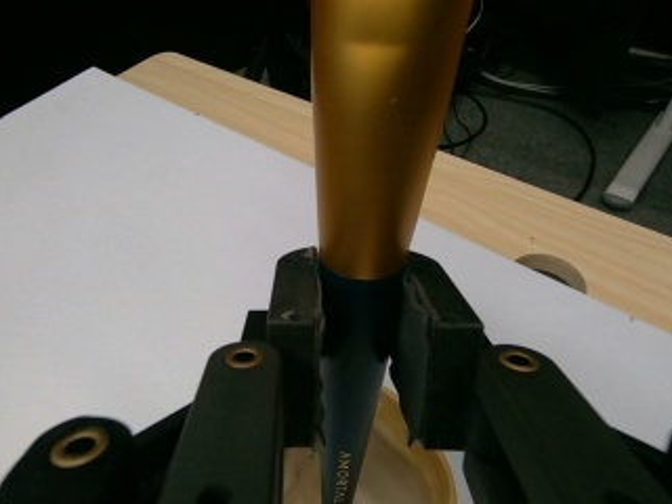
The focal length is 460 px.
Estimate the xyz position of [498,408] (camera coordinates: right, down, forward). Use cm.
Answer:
(2.1, 2.1, 6.2)

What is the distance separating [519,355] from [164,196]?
35.2cm

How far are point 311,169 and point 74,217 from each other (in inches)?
7.99

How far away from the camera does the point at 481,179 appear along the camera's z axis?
382mm

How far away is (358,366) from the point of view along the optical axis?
0.094m

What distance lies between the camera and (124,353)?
0.282 meters

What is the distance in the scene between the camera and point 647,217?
122.3cm

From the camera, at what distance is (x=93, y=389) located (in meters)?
0.269

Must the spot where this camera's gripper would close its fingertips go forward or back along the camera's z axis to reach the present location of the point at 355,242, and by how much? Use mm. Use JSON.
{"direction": "back", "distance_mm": 32}

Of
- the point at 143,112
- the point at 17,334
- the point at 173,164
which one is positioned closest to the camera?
the point at 17,334

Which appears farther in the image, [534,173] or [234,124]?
[534,173]

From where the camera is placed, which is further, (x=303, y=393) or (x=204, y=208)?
(x=204, y=208)

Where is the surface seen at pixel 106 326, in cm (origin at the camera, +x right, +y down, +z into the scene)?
(-15.4, 5.0, 29.6)

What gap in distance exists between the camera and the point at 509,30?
158.7 centimetres

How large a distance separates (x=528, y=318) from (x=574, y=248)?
8.7 cm

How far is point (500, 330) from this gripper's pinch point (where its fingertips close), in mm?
188

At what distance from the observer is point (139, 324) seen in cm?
29.5

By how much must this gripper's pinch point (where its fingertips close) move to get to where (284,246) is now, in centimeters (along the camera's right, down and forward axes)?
(-3.9, -1.0, 21.2)

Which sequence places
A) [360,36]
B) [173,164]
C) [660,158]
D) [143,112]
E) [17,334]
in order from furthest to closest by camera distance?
[660,158]
[143,112]
[173,164]
[17,334]
[360,36]

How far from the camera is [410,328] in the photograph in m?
0.083

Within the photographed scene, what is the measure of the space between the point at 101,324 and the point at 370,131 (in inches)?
11.46

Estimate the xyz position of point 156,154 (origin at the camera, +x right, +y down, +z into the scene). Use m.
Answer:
(-0.166, -0.090, 0.411)

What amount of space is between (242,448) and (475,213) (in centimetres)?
33.5

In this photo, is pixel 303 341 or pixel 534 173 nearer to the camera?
pixel 303 341

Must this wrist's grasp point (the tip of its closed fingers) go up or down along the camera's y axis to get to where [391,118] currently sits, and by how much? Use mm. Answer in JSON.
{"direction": "up", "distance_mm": 25}

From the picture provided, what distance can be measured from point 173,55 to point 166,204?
316 mm

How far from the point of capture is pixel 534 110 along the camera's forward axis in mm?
1552
